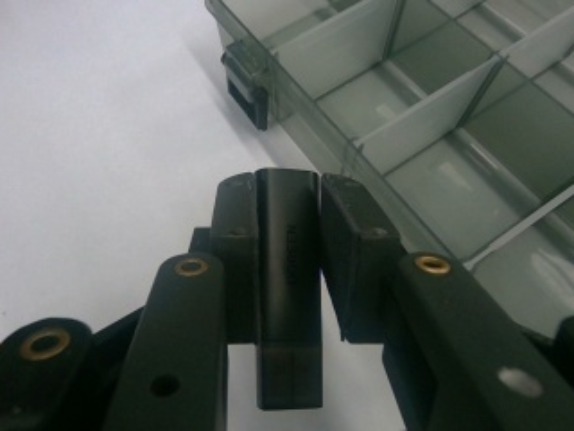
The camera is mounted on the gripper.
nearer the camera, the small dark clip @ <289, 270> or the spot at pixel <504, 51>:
small dark clip @ <289, 270>
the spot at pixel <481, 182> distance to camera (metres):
0.17
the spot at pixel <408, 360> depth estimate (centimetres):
7
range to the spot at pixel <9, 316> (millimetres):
145
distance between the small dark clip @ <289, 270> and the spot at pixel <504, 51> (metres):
0.11
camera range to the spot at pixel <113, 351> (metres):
0.07
